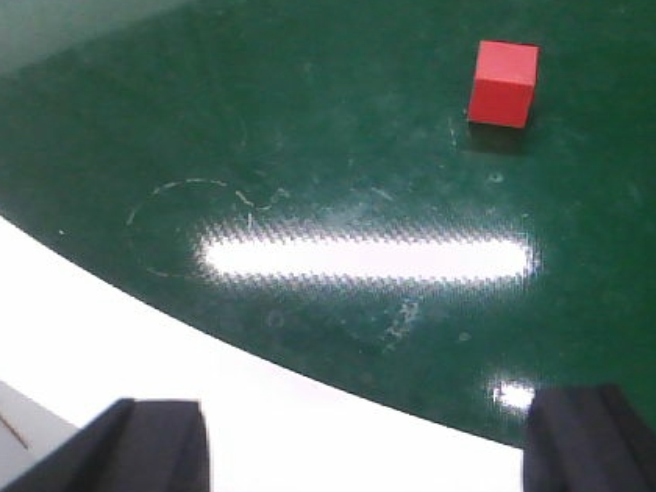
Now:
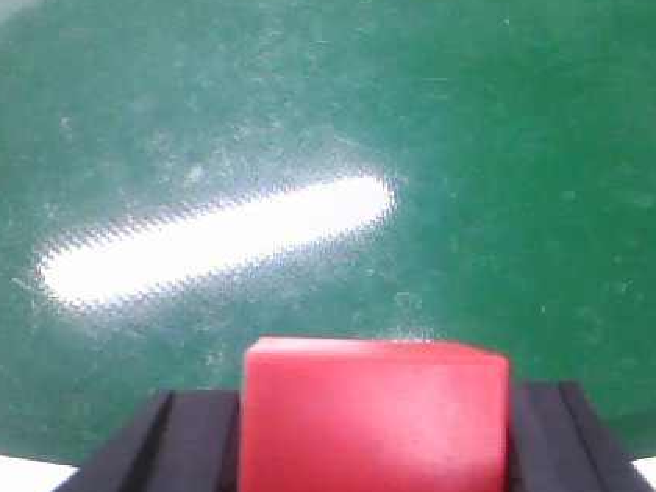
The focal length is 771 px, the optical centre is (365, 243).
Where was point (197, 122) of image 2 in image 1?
[430, 90]
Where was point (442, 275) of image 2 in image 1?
out of view
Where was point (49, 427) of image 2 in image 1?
[242, 330]
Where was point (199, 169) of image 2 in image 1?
[423, 132]
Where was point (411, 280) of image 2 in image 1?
[623, 282]
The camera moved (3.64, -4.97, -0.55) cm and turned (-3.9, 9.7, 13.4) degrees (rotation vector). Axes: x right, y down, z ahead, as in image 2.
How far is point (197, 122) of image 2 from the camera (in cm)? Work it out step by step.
In image 1: (430, 90)
Lens distortion: small
Corrected for the turn = (430, 90) rotated by (3.9, -9.7, -13.4) degrees = (256, 38)
Disparity in y = 38 − 122 = -84 px
Pixels from centre = 38 − 243 = -205 px
Depth = (focal length × move down − pixels from centre × move ahead) / disparity = (771 × (-4.97) − (-205) × (-0.55)) / (-84) = (-3831.87 − 112.75) / (-84) = -3944.62 / (-84) = 47.0 cm
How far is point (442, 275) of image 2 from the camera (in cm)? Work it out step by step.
In image 1: out of view, so can't triangulate
Depth ≈ 41.6 cm
